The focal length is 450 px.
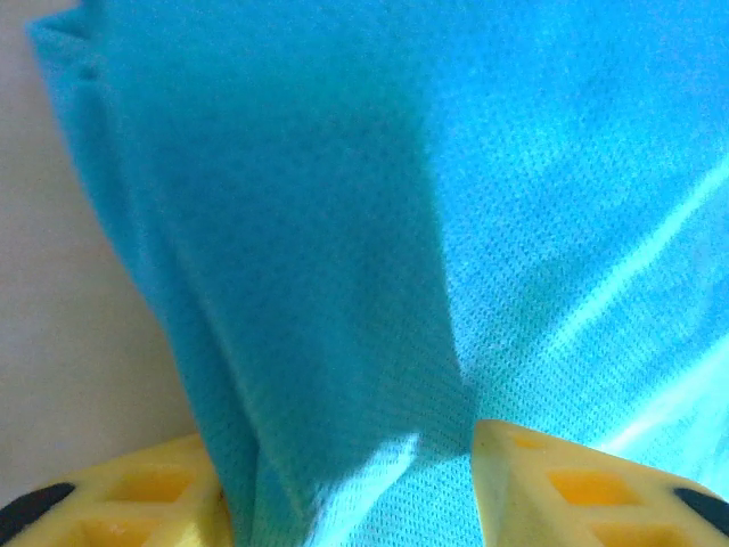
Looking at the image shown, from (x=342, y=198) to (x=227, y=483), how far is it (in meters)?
0.047

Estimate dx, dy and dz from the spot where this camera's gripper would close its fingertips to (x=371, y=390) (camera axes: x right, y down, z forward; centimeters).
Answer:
(0.0, -0.9, -1.7)

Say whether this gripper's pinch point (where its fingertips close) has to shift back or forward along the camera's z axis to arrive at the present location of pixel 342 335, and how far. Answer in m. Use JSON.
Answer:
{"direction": "back", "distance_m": 0.022}

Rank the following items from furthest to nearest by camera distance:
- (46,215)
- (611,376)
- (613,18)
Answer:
1. (611,376)
2. (613,18)
3. (46,215)

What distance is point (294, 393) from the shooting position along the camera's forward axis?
2.78 inches

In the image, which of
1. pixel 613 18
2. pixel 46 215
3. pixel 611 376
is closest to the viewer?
pixel 46 215

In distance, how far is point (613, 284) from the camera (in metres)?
0.102

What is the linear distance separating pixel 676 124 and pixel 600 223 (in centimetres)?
2.9

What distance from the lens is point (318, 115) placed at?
0.217ft

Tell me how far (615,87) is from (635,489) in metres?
0.074

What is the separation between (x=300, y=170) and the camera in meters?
0.067

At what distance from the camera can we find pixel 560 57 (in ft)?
0.267

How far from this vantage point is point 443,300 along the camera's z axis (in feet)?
0.271

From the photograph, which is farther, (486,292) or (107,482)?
(486,292)

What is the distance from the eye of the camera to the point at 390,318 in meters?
0.079

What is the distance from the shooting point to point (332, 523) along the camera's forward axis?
0.255ft

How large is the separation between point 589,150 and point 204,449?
92 millimetres

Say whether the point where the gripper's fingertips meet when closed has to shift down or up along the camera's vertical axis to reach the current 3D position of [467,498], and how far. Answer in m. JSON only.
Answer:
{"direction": "down", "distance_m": 0.019}

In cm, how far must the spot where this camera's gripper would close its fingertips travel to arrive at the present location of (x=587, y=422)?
5.5

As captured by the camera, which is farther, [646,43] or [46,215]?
[646,43]

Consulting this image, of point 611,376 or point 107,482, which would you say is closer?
point 107,482

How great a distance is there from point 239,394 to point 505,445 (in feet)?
0.150

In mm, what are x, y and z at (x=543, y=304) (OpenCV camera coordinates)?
(37, 7, 93)

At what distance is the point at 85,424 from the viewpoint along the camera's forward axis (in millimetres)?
75

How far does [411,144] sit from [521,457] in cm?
5.4

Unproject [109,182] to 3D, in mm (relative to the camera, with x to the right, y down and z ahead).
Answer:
(-35, -12, 61)

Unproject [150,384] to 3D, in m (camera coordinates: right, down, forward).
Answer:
(-0.037, 0.019, 0.078)
